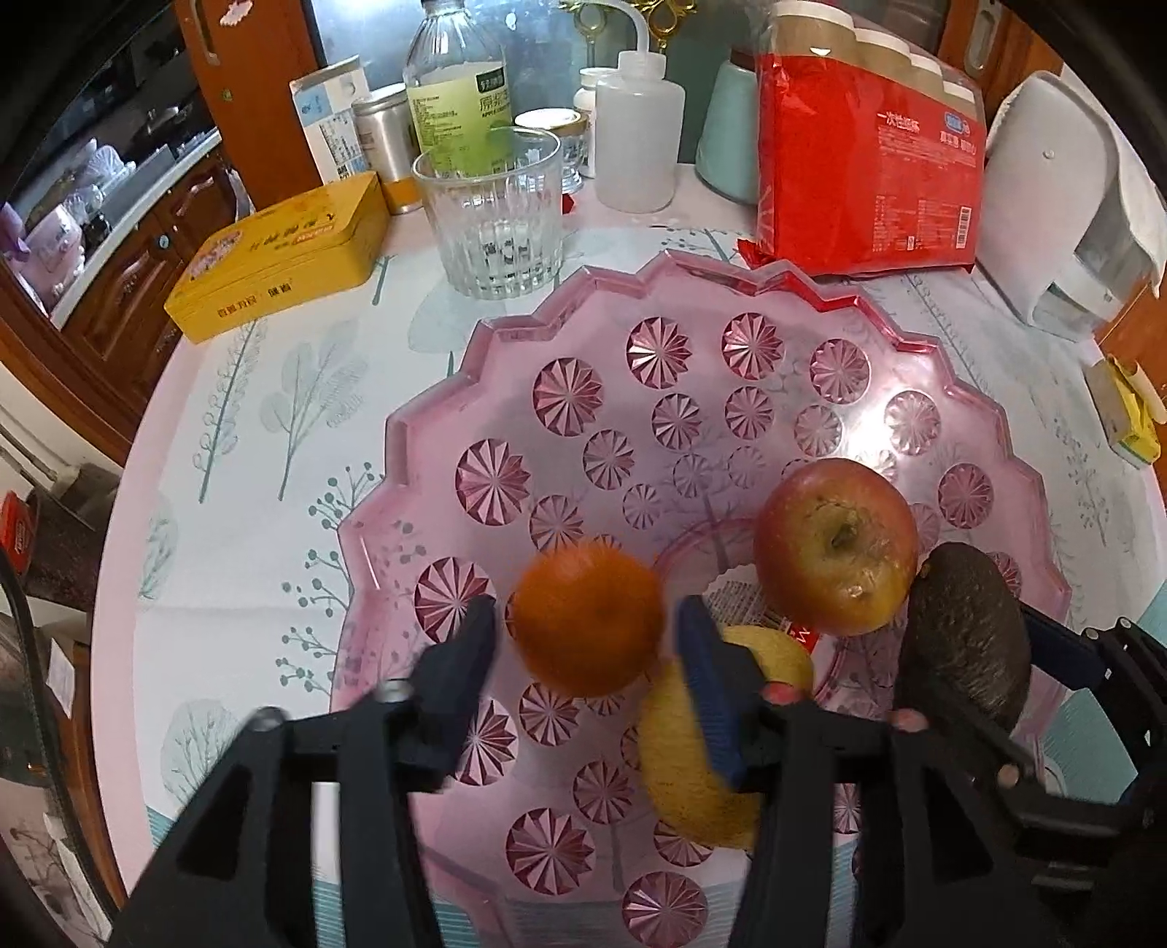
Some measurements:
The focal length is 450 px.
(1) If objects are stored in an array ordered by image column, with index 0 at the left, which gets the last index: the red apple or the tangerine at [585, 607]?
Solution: the red apple
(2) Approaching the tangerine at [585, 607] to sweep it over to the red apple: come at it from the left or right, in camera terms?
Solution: left
